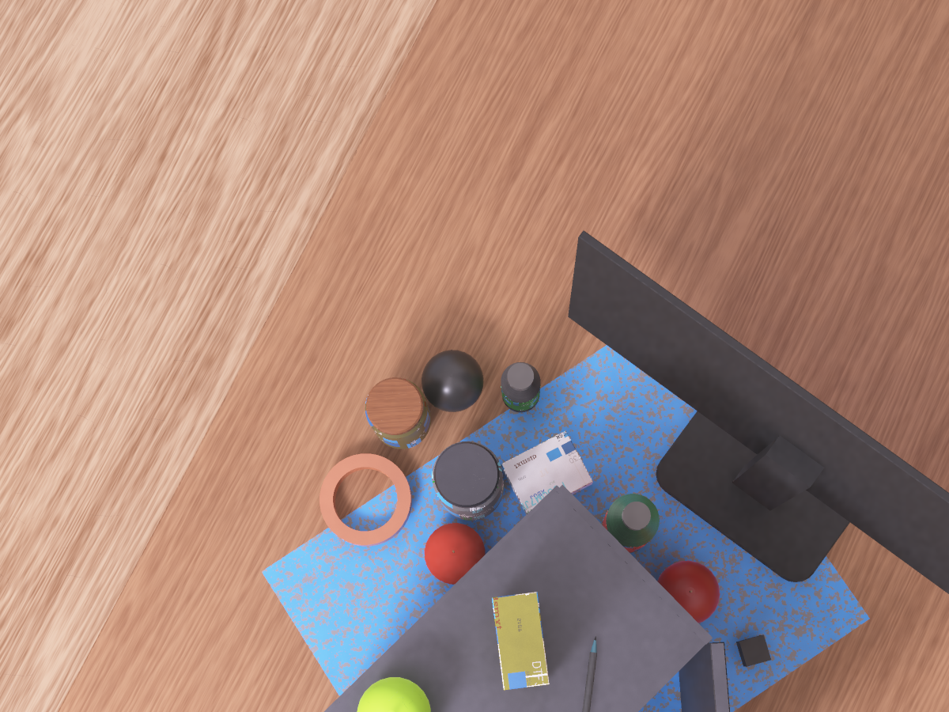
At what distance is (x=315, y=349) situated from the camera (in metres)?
1.961

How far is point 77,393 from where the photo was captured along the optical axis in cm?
264.0

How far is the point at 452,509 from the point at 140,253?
108.2 centimetres

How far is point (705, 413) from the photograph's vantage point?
1.801 m

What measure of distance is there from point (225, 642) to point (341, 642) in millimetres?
136

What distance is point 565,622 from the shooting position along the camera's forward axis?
1553mm

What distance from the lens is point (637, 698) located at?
153.8cm

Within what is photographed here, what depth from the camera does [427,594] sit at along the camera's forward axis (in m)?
1.902

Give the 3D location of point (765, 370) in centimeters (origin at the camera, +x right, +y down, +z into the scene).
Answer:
(26.4, 1.3, 146.5)

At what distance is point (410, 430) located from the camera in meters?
1.828

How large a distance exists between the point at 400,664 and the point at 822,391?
0.669m

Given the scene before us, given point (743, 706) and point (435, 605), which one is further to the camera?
point (743, 706)

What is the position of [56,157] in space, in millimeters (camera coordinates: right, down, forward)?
(-702, -333, 2714)

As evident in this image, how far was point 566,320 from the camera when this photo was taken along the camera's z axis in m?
1.958

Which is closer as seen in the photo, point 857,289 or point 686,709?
point 686,709

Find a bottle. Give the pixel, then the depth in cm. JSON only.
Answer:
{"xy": [632, 520], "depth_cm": 172.6}

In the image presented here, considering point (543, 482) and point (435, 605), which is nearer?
point (435, 605)

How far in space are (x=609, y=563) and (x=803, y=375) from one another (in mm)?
493

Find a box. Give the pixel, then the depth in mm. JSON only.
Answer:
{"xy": [520, 641], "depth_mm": 1390}
